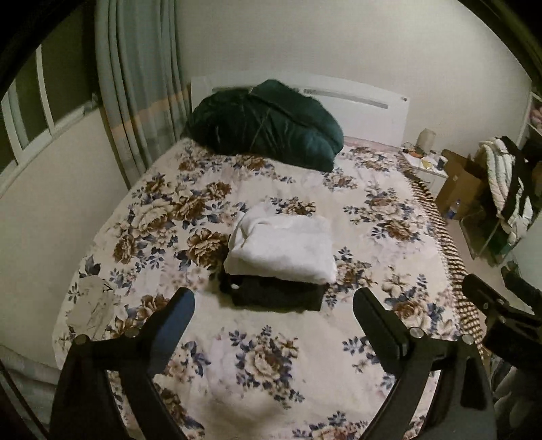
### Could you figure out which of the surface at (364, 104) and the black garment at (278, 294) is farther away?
surface at (364, 104)

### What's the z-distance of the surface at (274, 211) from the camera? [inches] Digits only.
31.9

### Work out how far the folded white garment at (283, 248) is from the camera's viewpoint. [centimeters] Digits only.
47.1

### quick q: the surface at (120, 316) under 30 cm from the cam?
No

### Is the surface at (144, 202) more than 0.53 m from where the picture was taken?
Yes

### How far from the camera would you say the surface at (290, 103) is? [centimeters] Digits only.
104.7

